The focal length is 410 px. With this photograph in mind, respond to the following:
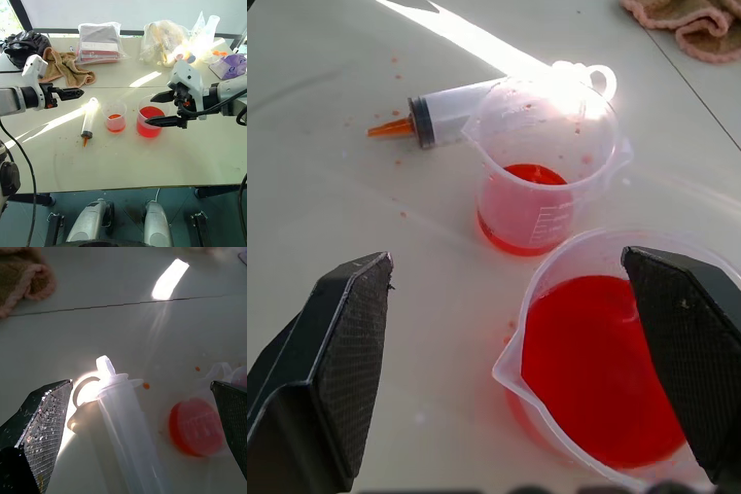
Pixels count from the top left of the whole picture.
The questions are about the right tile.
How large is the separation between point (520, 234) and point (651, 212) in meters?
0.107

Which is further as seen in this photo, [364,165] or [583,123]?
[364,165]

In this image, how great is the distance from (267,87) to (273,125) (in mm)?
42

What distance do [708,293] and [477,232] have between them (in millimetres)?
208

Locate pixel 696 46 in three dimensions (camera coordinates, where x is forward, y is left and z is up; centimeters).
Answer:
(37.5, -18.3, 18.1)

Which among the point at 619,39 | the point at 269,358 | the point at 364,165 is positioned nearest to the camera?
the point at 269,358

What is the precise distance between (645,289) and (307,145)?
27.7cm

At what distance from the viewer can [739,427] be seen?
65 millimetres

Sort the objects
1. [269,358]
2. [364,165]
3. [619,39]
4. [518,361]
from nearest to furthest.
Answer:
[269,358] < [518,361] < [364,165] < [619,39]

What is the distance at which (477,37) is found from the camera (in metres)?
0.361

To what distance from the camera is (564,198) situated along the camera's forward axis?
0.671 feet

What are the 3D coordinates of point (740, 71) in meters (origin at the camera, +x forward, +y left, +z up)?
(0.369, -0.217, 0.155)

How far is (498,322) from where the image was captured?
0.814ft

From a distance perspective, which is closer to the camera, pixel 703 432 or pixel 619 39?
pixel 703 432

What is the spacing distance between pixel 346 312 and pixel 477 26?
0.369 m

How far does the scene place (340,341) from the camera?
64mm

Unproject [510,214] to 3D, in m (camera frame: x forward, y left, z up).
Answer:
(0.232, -0.009, 0.018)

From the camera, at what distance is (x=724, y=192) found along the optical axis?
1.013 feet

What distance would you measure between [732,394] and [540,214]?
6.45 inches

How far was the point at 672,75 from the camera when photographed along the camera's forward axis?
14.19 inches

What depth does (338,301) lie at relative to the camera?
6.7cm

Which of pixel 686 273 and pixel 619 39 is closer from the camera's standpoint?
pixel 686 273

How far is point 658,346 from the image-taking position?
88 millimetres
